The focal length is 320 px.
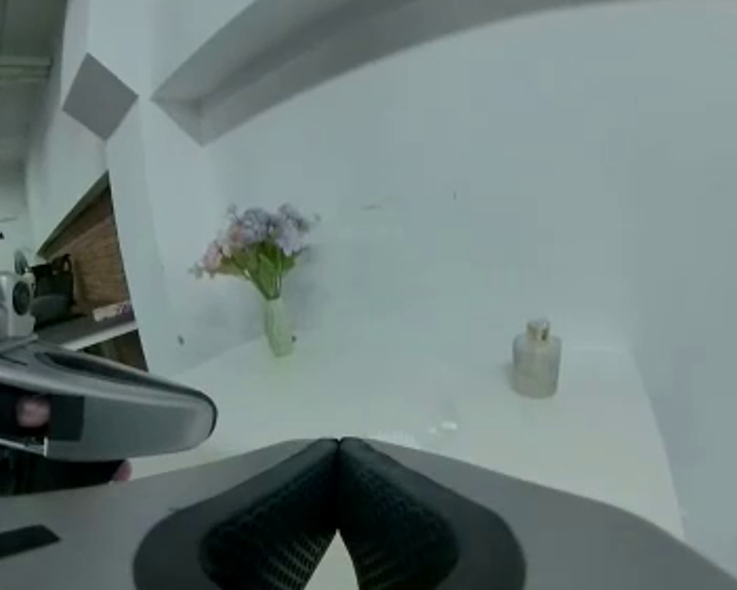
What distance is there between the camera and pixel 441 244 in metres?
0.58

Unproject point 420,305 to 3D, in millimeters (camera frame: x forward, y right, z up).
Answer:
(636, 105, -21)

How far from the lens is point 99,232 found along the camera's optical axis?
1713 mm

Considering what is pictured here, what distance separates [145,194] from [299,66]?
0.56m

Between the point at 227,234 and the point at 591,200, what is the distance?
625 mm

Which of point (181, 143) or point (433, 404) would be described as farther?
point (181, 143)

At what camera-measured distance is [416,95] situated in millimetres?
529

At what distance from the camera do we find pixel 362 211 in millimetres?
651

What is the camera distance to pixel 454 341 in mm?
615

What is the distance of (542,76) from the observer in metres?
0.42

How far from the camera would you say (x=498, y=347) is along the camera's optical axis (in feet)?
1.88

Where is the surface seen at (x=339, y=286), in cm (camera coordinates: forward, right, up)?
(72.7, -6.7, 1.9)

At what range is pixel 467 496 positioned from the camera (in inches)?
2.96

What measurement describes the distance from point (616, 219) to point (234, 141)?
90.1 cm

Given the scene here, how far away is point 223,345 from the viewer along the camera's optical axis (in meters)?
0.96

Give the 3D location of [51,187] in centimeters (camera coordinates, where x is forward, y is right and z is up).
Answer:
(192.2, -273.6, 93.5)

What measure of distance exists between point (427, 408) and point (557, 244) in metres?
0.33

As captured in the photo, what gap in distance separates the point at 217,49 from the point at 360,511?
0.89 meters

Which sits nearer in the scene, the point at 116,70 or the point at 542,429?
the point at 542,429

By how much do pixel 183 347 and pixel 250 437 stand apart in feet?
1.99

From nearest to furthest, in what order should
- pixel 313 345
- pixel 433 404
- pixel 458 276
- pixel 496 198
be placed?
pixel 433 404
pixel 496 198
pixel 458 276
pixel 313 345

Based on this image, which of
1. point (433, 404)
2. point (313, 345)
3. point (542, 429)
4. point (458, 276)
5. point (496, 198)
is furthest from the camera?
point (313, 345)
